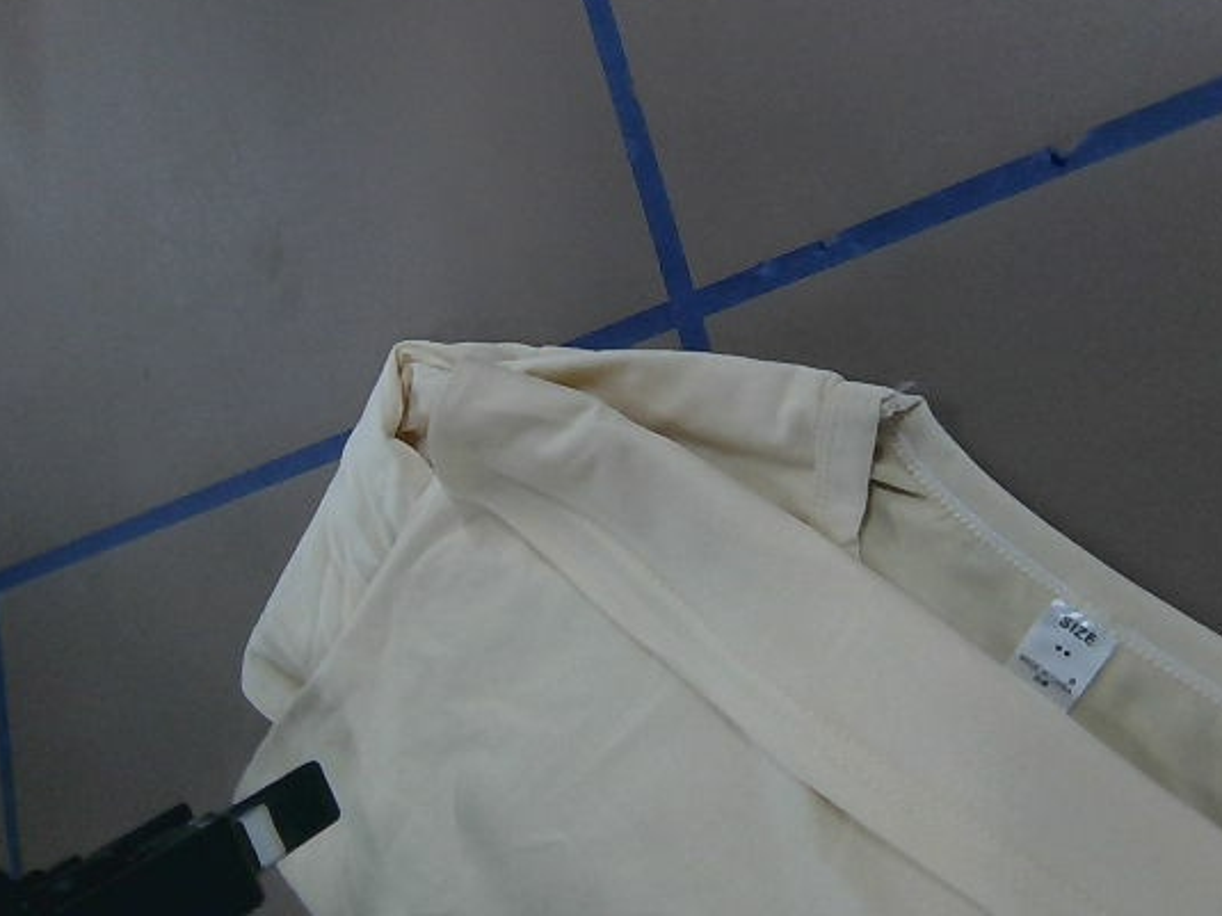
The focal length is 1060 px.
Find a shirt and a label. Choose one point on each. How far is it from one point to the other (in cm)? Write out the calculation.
Shirt: pixel (631, 631), depth: about 35.4 cm
Label: pixel (1063, 652), depth: about 29.3 cm
Gap across the image: about 12.3 cm
Depth gap = 35.4 - 29.3 = 6.1 cm
Distance = sqrt(gap across the image^2 + depth gap^2) = sqrt(12.3^2 + 6.1^2) = 13.7 cm
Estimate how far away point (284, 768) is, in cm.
40.6
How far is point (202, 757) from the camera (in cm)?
43.9
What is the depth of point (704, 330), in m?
0.354
